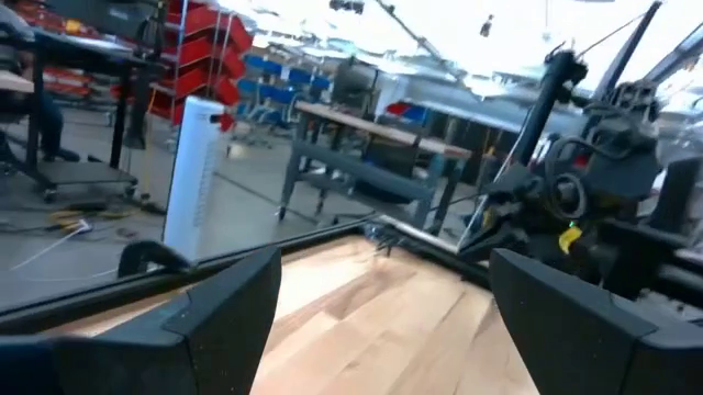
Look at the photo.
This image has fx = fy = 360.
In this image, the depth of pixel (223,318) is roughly 6.9 cm.
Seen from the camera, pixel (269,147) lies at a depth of 524.1 cm.
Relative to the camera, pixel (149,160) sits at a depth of 340.7 cm.
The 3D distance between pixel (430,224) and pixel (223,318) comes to 277.3 cm.
